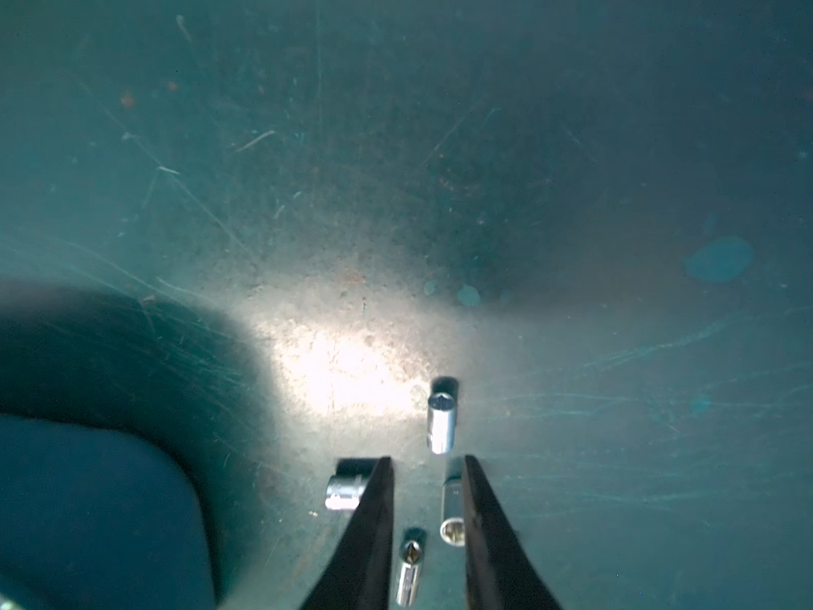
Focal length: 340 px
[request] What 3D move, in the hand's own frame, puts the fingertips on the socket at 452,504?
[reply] Right 0.9cm, down 4.8cm, forward 2.9cm
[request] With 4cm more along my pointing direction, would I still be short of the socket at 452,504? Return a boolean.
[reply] False
